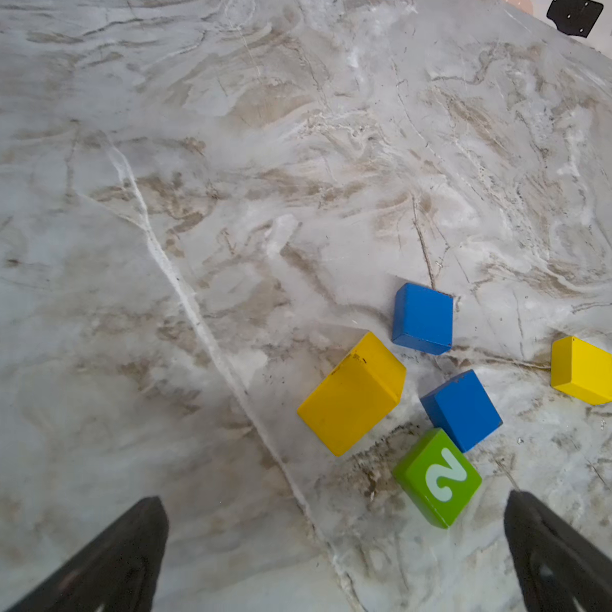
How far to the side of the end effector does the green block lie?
0.048 m right.
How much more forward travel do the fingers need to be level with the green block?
Approximately 0.052 m.
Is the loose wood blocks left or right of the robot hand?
Right.
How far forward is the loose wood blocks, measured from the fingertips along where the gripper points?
Approximately 0.077 m.
